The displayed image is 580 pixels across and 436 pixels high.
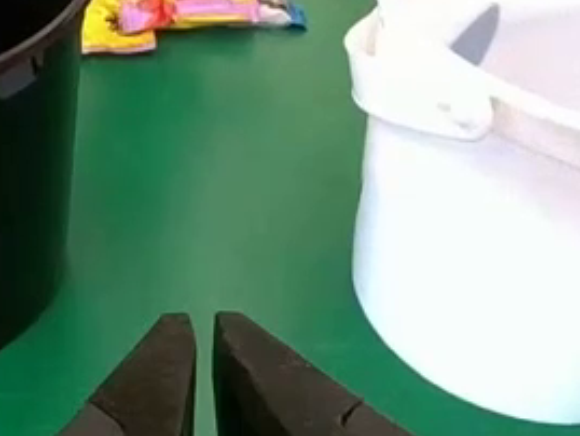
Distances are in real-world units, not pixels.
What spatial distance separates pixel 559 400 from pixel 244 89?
20.3 cm

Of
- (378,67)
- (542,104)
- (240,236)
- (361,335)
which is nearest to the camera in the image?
(542,104)

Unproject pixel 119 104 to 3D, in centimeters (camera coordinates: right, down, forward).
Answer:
(-8.3, -5.5, 33.3)

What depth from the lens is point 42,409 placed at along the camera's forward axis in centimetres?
21.0

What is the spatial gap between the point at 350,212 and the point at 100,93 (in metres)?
0.137

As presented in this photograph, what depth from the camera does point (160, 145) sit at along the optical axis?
31.5 centimetres

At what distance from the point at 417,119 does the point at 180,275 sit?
0.118 m

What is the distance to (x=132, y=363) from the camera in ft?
0.272

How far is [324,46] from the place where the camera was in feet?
1.304

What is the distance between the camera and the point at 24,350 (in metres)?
0.225

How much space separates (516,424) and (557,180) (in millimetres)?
101

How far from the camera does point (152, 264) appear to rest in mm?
263

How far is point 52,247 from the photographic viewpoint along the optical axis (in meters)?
0.226

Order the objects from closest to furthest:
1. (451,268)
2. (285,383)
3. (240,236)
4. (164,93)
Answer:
(285,383) → (451,268) → (240,236) → (164,93)

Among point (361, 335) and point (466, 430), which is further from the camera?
point (361, 335)

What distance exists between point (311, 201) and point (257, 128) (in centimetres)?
5.3

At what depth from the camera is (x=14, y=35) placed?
0.765 ft

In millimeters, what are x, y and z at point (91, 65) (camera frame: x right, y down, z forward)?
(-103, -80, 355)

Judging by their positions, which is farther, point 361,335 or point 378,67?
point 361,335

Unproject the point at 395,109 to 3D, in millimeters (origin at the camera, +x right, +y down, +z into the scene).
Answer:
(25, -27, 184)

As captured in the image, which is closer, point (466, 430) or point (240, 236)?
point (466, 430)

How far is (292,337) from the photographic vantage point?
0.250m

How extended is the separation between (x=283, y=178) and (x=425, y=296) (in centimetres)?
10.6
